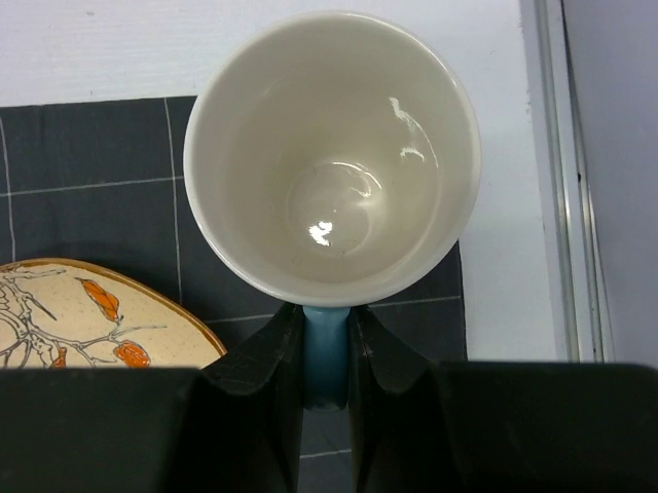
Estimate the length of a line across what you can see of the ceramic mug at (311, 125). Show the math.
Physical size ≈ 7.8 cm
Endpoints: (258, 37), (407, 284)
Apparent size = √((407 - 258)² + (284 - 37)²) = 288 px
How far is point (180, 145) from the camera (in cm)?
24.3
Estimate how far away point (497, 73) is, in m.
0.259
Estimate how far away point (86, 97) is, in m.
0.243
